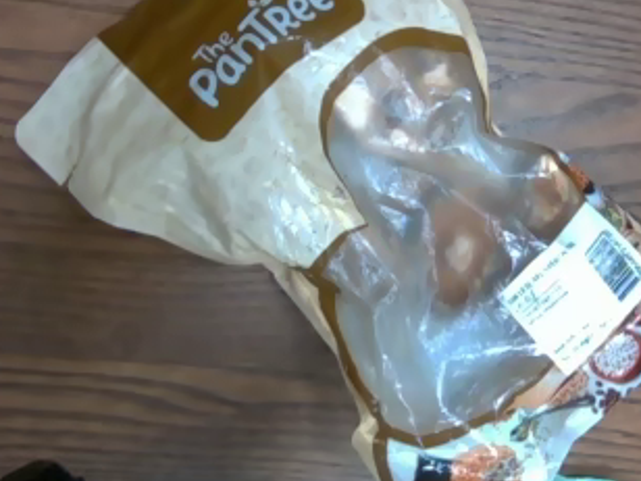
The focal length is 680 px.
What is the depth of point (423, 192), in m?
0.232
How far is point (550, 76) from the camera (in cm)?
26.3
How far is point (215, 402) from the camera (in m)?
0.250
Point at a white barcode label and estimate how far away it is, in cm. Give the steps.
Position in the image: (577, 284)
Edge pixels: (532, 339), (626, 238)
Size in pixels = sqrt((626 - 532)^2 + (339 - 238)^2) = 138 px
Real size ≈ 4.8 cm
Depth = focal length * real size / size in pixels = 680 * 4.8 / 138 = 23.7 cm
